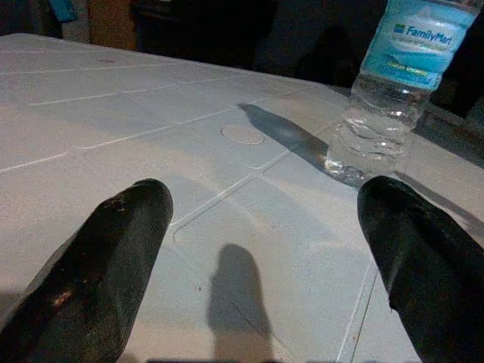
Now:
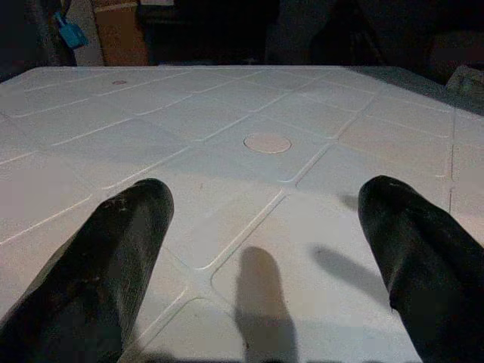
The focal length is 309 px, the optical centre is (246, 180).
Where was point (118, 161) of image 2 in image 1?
[97, 128]
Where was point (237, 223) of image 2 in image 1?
[205, 194]
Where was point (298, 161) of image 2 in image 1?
[268, 153]
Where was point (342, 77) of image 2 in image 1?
[320, 92]
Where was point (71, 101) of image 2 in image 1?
[55, 69]
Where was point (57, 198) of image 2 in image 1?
[33, 150]
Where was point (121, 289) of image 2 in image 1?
on the gripper
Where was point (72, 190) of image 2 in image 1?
[48, 145]
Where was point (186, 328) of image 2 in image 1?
hidden
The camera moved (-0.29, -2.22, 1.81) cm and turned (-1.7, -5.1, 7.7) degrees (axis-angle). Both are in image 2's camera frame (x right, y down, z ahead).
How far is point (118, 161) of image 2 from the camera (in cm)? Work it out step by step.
Match in image 1: (97, 128)
Lens distortion: small
With the camera's turn undone = (97, 128) rotated by (1.7, 5.1, -7.7) degrees = (123, 139)
Shift in y = 139 - 161 = -22 px
Pixels from centre = 139 - 180 = -41 px
Depth = (focal length * move down - pixels from centre * move ahead) / shift = (309 * (-2.22) - (-41) * 1.81) / (-22) = (-685.98 - (-74.21)) / (-22) = -611.77 / (-22) = 27.8 cm
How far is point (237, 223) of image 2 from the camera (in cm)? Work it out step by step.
Match in image 1: (205, 194)
Lens distortion: small
With the camera's turn undone = (205, 194) rotated by (1.7, 5.1, -7.7) degrees = (234, 188)
Shift in y = 188 - 223 = -35 px
Pixels from centre = 188 - 180 = 8 px
Depth = (focal length * move down - pixels from centre * move ahead) / shift = (309 * (-2.22) - 8 * 1.81) / (-35) = (-685.98 - 14.48) / (-35) = -700.46 / (-35) = 20.0 cm
